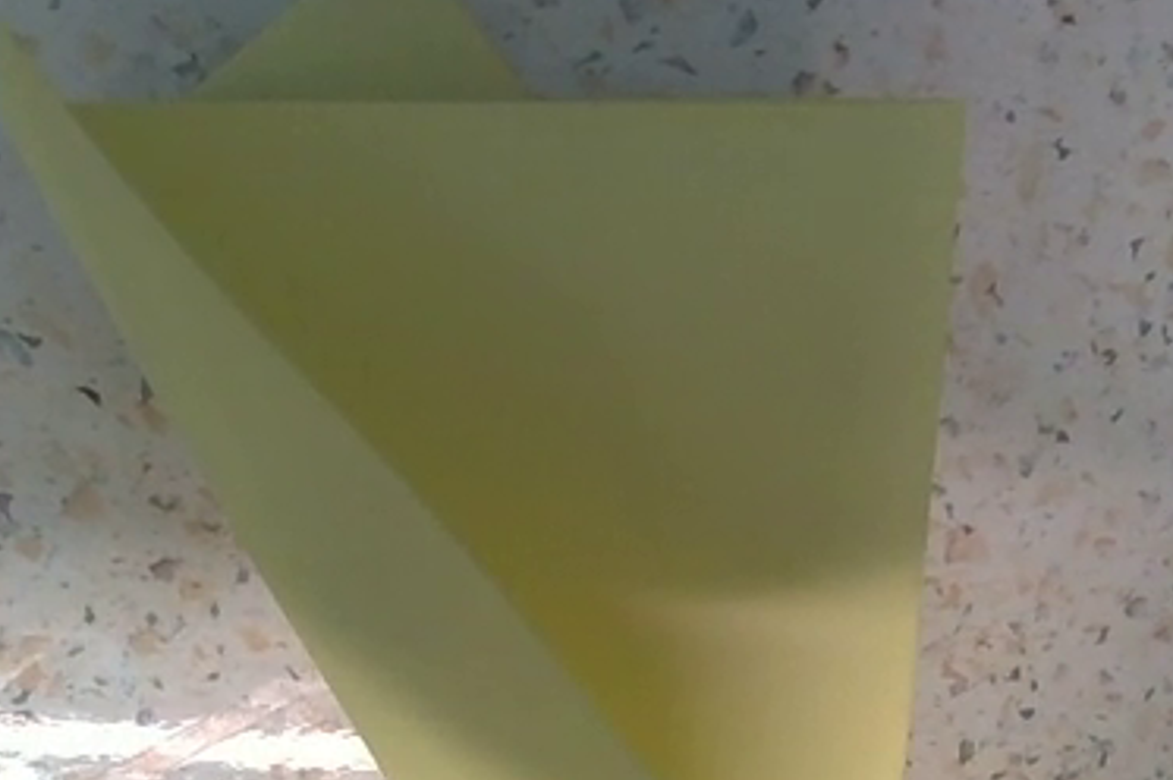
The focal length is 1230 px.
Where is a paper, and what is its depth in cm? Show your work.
Location: (545, 394)
Opposite edges: (327, 677), (943, 329)
Apparent size = sqrt((943 - 327)**2 + (677 - 329)**2) = 708 px
Actual size ~ 6.4 cm
Depth = focal length * actual size / apparent size = 1230 * 6.4 / 708 = 11.1 cm
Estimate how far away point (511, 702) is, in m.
0.106
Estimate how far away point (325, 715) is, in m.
0.132
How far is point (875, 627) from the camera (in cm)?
12.3
